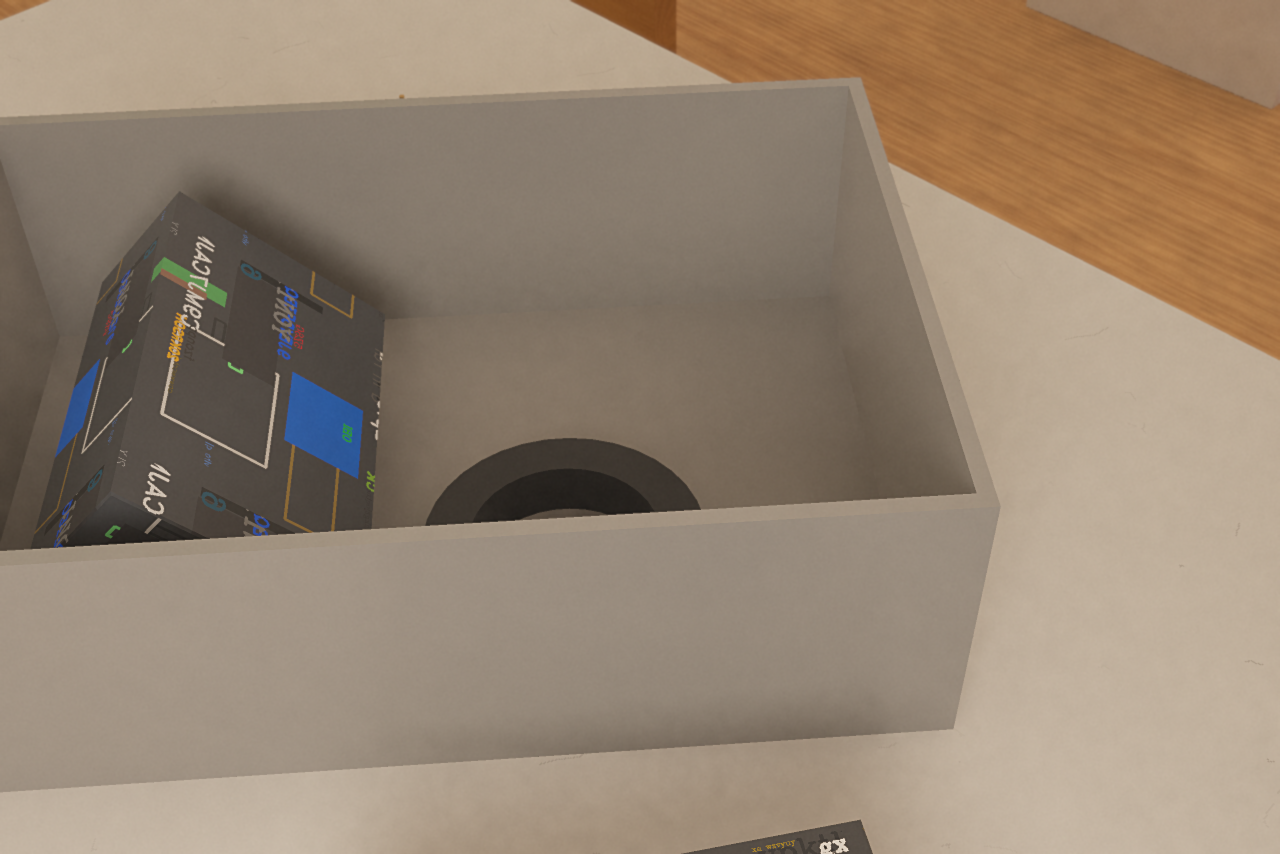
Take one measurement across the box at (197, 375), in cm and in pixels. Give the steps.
Physical span ≈ 11.8 cm
Opposite edges: (79, 368), (380, 387)
Span in pixels = √((380 - 79)² + (387 - 368)²) = 302 px
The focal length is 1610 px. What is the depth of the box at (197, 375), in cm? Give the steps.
Depth = focal length · physical span / span in pixels = 1610 · 11.8 / 302 = 62.9 cm
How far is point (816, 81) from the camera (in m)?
0.703
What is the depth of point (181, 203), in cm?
64.8
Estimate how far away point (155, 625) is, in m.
0.526
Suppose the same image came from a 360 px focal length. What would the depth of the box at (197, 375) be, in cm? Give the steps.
Depth = focal length · physical span / span in pixels = 360 · 11.8 / 302 = 14.1 cm
